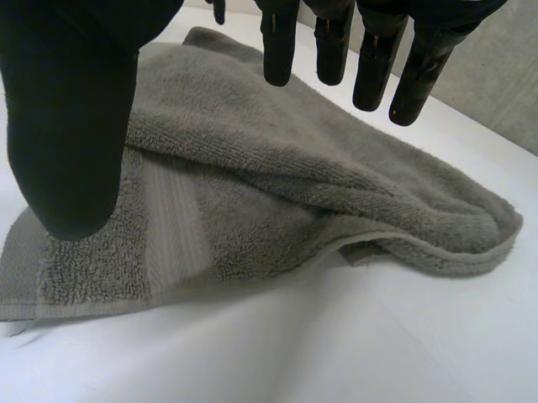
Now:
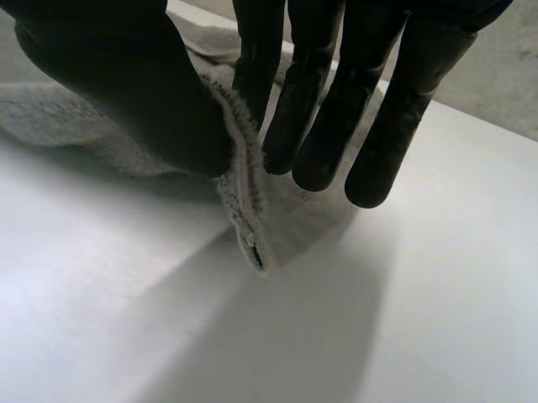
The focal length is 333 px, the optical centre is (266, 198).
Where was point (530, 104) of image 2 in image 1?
out of view
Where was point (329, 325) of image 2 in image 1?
out of view
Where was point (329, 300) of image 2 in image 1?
out of view
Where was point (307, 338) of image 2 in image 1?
out of view
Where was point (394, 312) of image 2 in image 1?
out of view
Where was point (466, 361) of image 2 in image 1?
out of view
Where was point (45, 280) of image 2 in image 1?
out of view
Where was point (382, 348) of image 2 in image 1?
out of view
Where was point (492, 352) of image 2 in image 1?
out of view
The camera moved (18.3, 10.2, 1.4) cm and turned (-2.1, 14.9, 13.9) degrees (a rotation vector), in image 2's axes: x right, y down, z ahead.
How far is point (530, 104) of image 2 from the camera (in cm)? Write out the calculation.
Same point in image 1: out of view, so can't triangulate
Depth by eye ≈ 52.1 cm
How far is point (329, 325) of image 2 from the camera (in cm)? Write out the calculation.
Same point in image 1: out of view, so can't triangulate
Depth by eye ≈ 23.7 cm
